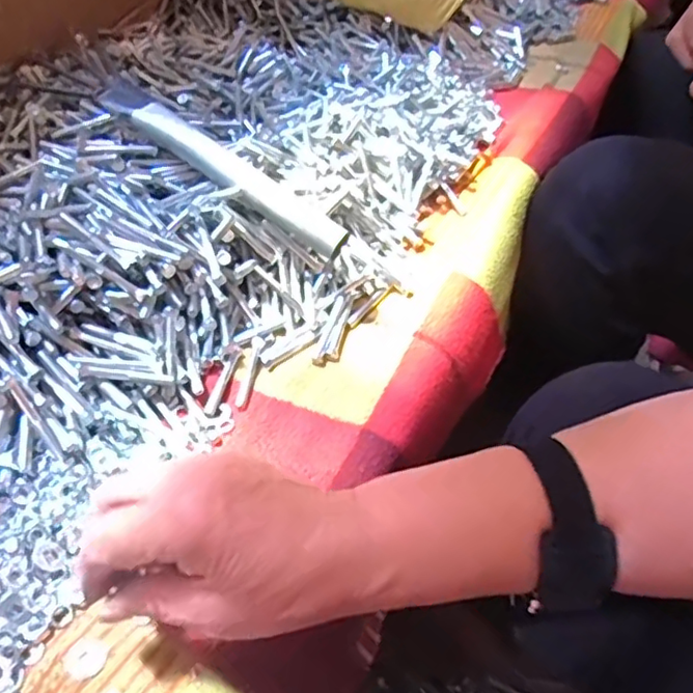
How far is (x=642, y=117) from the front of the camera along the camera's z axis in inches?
39.41

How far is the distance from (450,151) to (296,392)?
310 millimetres

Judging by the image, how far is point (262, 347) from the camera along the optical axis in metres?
0.460

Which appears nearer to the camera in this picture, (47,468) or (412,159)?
(47,468)

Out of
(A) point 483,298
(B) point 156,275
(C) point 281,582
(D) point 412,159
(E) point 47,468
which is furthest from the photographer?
(D) point 412,159

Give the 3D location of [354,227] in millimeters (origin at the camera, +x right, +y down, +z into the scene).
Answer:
(7, -101, 544)

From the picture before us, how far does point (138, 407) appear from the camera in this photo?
1.337 feet

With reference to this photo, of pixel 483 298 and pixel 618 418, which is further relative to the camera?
pixel 483 298

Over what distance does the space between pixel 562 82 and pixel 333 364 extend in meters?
0.580

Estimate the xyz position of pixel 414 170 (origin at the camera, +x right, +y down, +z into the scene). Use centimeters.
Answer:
(6.2, -16.1, 58.4)

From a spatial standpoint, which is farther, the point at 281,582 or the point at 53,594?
the point at 53,594

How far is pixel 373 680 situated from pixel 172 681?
33.1cm

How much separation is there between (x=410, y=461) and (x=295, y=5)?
0.610m

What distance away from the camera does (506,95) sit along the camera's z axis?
76.9cm

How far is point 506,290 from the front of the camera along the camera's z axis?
1.837 ft

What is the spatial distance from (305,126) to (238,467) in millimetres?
370

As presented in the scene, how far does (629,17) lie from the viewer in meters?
1.026

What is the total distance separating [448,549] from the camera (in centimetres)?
28.4

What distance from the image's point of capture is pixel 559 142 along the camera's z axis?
0.692 metres

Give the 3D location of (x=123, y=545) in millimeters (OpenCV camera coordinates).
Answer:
(-91, 82, 261)

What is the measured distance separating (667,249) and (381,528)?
40.5cm

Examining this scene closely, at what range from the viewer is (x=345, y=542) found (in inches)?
10.99

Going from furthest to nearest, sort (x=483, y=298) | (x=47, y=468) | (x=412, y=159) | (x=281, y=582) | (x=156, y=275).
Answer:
(x=412, y=159) > (x=483, y=298) > (x=156, y=275) > (x=47, y=468) > (x=281, y=582)
